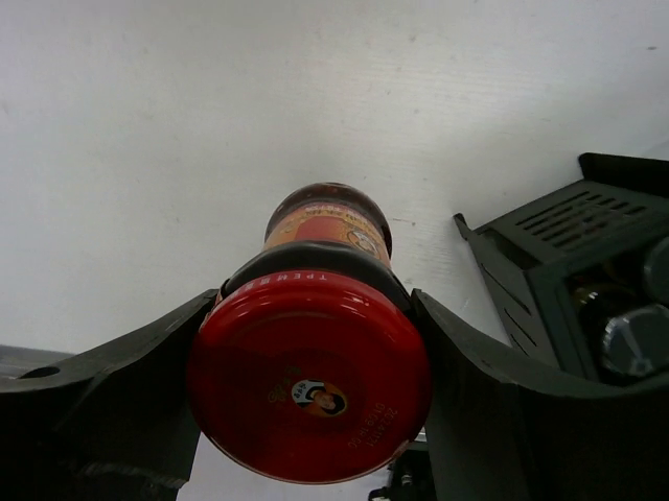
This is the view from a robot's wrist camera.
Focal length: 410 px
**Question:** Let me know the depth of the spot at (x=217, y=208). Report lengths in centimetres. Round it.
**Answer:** 32 centimetres.

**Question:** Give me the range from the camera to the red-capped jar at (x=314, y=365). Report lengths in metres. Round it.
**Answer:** 0.10 metres.

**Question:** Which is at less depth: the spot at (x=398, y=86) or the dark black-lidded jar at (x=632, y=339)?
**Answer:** The dark black-lidded jar at (x=632, y=339).

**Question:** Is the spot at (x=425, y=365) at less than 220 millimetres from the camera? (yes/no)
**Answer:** Yes.

